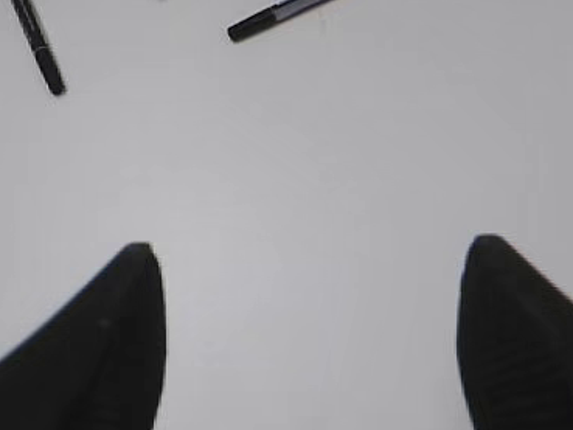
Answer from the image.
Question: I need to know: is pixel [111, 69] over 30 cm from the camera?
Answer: Yes.

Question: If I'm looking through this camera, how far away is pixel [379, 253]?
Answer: 14.1 in.

